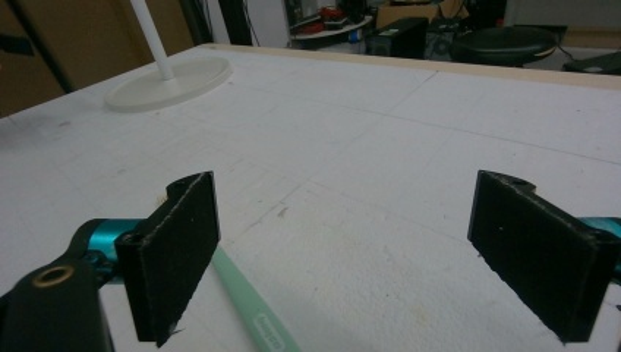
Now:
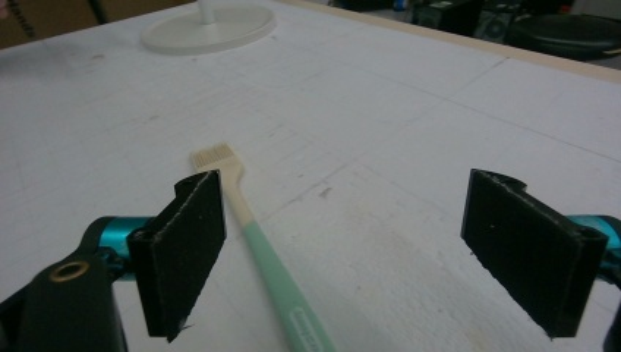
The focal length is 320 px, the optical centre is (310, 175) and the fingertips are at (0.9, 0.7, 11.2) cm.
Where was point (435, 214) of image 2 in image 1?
[380, 214]
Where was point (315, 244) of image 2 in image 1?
[276, 258]
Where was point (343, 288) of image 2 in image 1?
[302, 291]
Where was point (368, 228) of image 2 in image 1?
[322, 236]
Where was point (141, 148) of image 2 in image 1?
[111, 201]
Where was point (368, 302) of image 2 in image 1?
[325, 300]
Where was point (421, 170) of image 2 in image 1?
[366, 179]
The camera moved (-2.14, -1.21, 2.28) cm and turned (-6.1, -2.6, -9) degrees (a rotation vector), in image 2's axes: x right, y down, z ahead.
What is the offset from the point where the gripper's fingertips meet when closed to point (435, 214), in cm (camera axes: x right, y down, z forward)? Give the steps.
Same point in image 1: (380, 214)
Lens distortion: small
Corrected for the turn = (380, 214) rotated by (6.1, 2.6, 9) degrees = (390, 192)
Parallax in x = 390 - 435 = -45 px
Pixels from centre = 390 - 310 = 80 px
Depth = (focal length * move right - pixels from centre * move ahead) / parallax = (320 * (-2.14) - 80 * 2.28) / (-45) = (-684.8 - 182.4) / (-45) = -867.2 / (-45) = 19.3 cm
Right of the camera = (x - centre x) * depth / focal length = (435 - 310) * 19.3 / 320 = 7.5 cm
Down from the camera = (y - centre y) * depth / focal length = (214 - 175) * 19.3 / 320 = 2.4 cm
Offset = (right, down, depth) - fingertips = (7.5, 2.4, 19.3) - (0.9, 0.7, 11.2) = (6.6, 1.7, 8.1) cm
Is that point where the fingertips would close? no
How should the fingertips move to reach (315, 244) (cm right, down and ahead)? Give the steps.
Same point in image 1: (276, 258)
Lens distortion: small
Corrected for the turn = (276, 258) rotated by (6.1, 2.6, 9) degrees = (282, 217)
Parallax in x = 282 - 315 = -33 px
Pixels from centre = 282 - 310 = -28 px
Depth = (focal length * move right - pixels from centre * move ahead) / parallax = (320 * (-2.14) - (-28) * 2.28) / (-33) = (-684.8 - (-63.84)) / (-33) = -620.96 / (-33) = 18.8 cm
Right of the camera = (x - centre x) * depth / focal length = (315 - 310) * 18.8 / 320 = 0.3 cm
Down from the camera = (y - centre y) * depth / focal length = (244 - 175) * 18.8 / 320 = 4.1 cm
Offset = (right, down, depth) - fingertips = (0.3, 4.1, 18.8) - (0.9, 0.7, 11.2) = (-0.6, 3.4, 7.6) cm
Is that point where the fingertips would close? no
